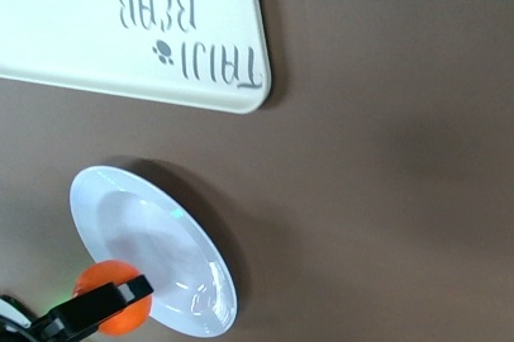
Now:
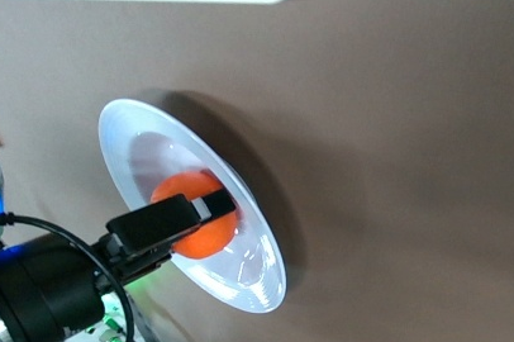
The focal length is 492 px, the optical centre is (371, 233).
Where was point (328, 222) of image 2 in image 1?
[273, 262]
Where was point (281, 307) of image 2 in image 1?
[230, 330]
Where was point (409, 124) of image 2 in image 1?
[337, 196]
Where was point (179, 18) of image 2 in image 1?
[159, 111]
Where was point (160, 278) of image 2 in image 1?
hidden
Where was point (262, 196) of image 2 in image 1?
[218, 243]
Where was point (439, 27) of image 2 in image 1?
[357, 140]
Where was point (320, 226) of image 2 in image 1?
[266, 265]
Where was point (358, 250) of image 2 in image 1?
[297, 282]
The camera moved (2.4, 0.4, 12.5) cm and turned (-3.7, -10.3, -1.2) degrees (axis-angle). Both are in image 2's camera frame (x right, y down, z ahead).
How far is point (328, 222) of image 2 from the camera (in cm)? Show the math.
Same point in image 1: (273, 262)
Lens distortion: small
Without the rotation = (273, 262) rotated by (3.7, 10.3, 1.2) degrees = (363, 229)
Shift in x = 363 - 328 = 35 px
Pixels from centre = 363 - 371 = -8 px
Depth = (focal length × move right - pixels from centre × move ahead) / shift = (492 × 2.4 - (-8) × 12.5) / 35 = (1180.8 - (-100)) / 35 = 1280.8 / 35 = 36.6 cm
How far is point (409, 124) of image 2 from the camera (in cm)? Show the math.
Same point in image 1: (337, 196)
Lens distortion: small
Without the rotation = (337, 196) rotated by (3.7, 10.3, 1.2) degrees = (427, 164)
Shift in y = 164 - 124 = 40 px
Pixels from centre = 164 - 233 = -69 px
Depth = (focal length × move down - pixels from centre × move ahead) / shift = (492 × 0.4 - (-69) × 12.5) / 40 = (196.8 - (-862.5)) / 40 = 1059.3 / 40 = 26.5 cm
